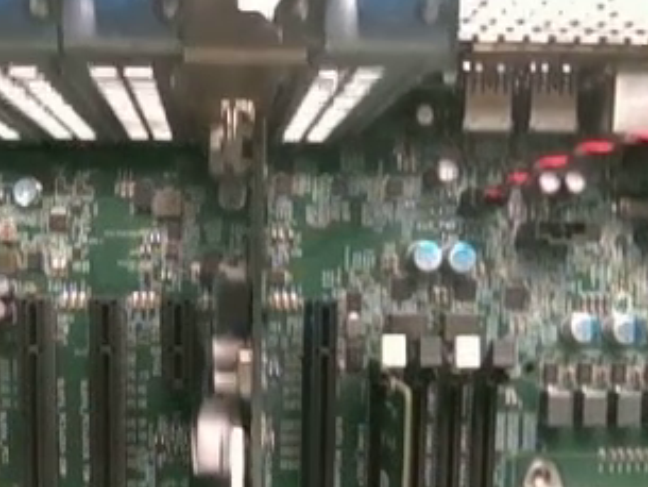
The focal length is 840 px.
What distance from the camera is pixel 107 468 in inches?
9.19

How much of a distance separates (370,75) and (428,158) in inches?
3.76

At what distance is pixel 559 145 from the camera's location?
0.823ft

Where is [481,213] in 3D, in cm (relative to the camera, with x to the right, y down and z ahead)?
(4.5, -0.8, 25.2)

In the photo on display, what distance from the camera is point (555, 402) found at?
24.7cm

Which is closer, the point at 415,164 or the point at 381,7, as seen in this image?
the point at 381,7

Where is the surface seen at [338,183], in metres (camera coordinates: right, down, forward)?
(0.004, -0.017, 0.247)

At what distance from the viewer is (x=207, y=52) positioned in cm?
13.6

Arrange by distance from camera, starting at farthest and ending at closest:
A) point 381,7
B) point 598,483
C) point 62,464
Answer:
1. point 598,483
2. point 62,464
3. point 381,7

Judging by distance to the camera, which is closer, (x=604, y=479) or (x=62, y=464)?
(x=62, y=464)

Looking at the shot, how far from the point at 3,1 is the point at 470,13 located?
0.102 m

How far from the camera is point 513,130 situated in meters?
0.237

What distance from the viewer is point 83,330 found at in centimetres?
23.6

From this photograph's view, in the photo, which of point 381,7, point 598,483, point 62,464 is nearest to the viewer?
point 381,7

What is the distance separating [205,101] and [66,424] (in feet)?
0.369

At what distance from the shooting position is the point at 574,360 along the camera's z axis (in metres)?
0.254

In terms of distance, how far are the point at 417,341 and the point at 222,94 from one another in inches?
3.94

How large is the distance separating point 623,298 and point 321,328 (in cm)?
9.1

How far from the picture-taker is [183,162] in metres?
0.241

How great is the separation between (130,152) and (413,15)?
12.2 centimetres

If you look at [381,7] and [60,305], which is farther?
[60,305]

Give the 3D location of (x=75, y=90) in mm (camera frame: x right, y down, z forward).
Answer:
(-48, -30, 163)

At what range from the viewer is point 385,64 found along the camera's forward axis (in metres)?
0.149
